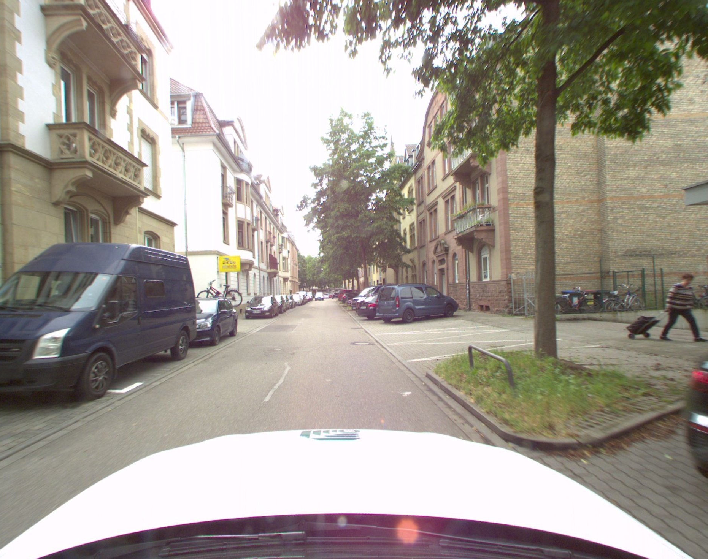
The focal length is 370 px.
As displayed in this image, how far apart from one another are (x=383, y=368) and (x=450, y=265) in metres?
18.3

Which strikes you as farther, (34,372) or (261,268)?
(261,268)

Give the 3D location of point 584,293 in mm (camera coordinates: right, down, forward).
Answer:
(10092, 615, 17192)

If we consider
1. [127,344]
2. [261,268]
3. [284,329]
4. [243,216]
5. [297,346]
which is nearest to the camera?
[127,344]

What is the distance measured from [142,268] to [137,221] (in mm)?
7227

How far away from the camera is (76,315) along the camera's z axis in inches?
199

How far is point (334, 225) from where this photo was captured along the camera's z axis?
97.3 ft

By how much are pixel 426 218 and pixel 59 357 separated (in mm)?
27542

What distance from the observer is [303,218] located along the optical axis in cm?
3360

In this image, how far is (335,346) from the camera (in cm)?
1091

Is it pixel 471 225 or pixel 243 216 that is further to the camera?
pixel 243 216

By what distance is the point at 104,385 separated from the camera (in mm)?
5358

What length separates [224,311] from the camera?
463 inches

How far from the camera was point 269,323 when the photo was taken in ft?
64.7

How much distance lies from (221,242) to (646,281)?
22.7 m

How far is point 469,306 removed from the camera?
21.9 meters

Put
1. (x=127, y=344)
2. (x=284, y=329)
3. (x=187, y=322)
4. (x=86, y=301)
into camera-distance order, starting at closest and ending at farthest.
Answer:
1. (x=127, y=344)
2. (x=86, y=301)
3. (x=187, y=322)
4. (x=284, y=329)

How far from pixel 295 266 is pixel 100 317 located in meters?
73.8

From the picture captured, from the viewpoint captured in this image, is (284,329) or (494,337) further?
(284,329)

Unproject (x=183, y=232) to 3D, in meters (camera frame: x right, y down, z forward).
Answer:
(-10.66, -2.89, 22.13)

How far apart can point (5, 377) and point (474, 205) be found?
1829 cm

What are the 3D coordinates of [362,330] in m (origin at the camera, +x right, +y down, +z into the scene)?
(0.27, 2.19, 15.92)

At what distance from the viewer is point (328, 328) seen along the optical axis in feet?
55.7
